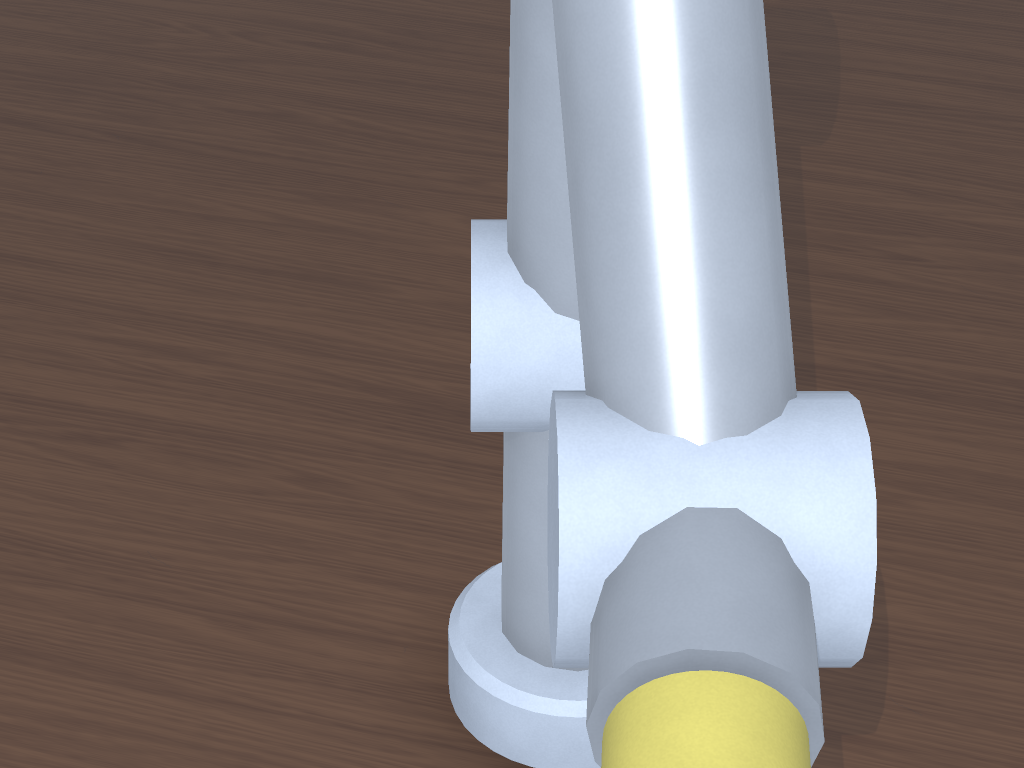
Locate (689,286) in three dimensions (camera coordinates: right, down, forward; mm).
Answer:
(42, -23, 484)

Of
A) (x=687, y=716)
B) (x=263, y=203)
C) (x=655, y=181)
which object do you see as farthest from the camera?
(x=263, y=203)

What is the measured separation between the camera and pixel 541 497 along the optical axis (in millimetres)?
673

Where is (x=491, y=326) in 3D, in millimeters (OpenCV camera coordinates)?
(-6, -18, 626)

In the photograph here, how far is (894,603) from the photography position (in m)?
0.797

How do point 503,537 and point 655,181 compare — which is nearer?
point 655,181

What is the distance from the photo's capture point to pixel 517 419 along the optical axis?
64.3 centimetres

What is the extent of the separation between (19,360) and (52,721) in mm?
239

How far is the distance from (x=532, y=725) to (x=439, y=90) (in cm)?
53.5

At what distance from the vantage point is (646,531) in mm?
476

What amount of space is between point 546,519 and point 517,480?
0.053 ft

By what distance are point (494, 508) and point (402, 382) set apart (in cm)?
10.0

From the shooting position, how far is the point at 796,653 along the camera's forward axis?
45.0 centimetres

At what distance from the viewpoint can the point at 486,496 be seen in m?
0.849

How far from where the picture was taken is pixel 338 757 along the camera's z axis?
72.5 cm

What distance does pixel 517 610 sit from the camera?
709mm

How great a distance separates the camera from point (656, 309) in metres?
0.485

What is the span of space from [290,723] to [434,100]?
0.497m

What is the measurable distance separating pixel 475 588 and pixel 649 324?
0.922 ft

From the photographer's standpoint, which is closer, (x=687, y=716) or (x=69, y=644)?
(x=687, y=716)

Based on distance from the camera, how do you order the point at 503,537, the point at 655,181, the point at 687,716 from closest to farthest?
the point at 687,716 < the point at 655,181 < the point at 503,537

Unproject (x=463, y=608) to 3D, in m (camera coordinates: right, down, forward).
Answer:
(-0.018, 0.082, 0.739)

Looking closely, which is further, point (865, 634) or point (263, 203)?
point (263, 203)
